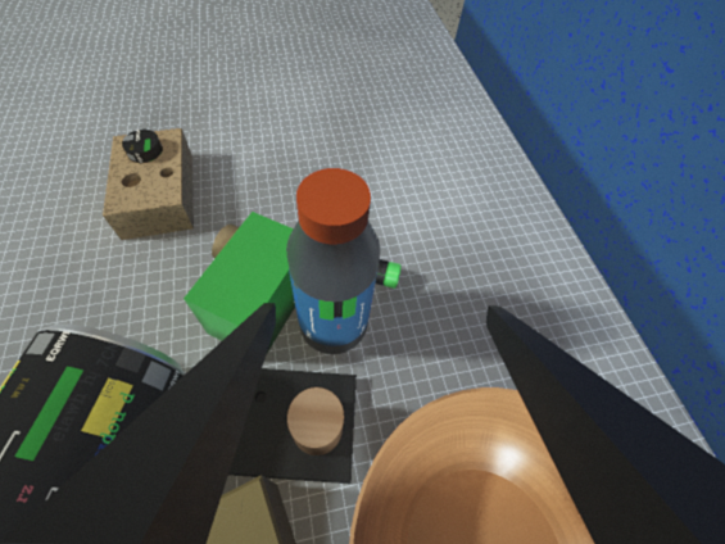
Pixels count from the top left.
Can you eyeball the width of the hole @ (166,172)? 0.010 m.
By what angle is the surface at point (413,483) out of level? 37°.
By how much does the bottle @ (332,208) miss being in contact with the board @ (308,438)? 0.014 m.
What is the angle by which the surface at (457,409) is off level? 71°.
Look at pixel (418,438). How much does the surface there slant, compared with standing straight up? 33°.
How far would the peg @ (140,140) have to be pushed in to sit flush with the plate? 0.010 m.
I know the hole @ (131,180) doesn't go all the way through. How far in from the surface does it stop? 0.008 m.
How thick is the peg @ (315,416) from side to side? 0.027 m.
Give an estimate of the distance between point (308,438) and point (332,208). 0.113 m.
